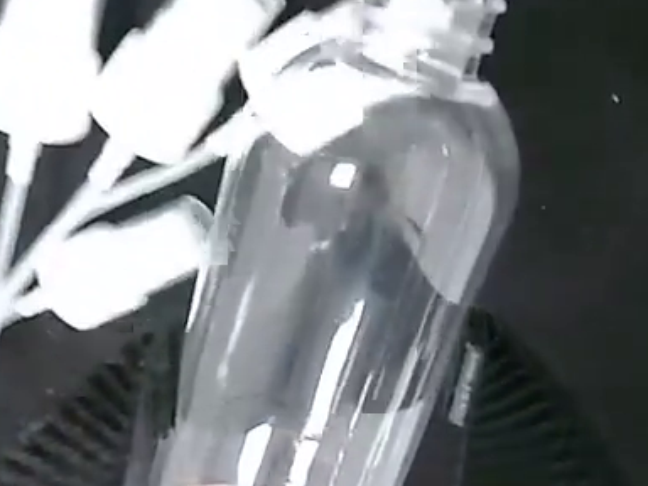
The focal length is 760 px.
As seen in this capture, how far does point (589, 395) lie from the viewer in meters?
0.22

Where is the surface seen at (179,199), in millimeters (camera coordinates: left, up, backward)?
(35, 10, -181)

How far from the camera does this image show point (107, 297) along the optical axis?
0.18 metres

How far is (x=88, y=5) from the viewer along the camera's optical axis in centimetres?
15.0

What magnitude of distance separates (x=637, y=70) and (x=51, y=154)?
13.1 centimetres

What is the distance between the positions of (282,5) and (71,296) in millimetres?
89

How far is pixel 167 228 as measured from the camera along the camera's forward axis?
0.18 metres

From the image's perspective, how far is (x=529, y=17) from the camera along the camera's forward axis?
15.8cm

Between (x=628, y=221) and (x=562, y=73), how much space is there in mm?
43

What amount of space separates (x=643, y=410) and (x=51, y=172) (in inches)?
6.77

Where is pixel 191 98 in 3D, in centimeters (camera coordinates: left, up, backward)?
(2.7, 3.0, -15.6)

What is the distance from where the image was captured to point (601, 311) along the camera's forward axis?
20.1cm

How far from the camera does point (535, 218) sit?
7.30 inches

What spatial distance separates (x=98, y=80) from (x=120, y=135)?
0.040 feet

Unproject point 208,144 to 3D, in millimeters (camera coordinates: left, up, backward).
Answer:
(26, 22, -171)

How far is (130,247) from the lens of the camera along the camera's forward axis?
0.585ft

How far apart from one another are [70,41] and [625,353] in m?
0.16

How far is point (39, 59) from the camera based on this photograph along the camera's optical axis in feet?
0.50
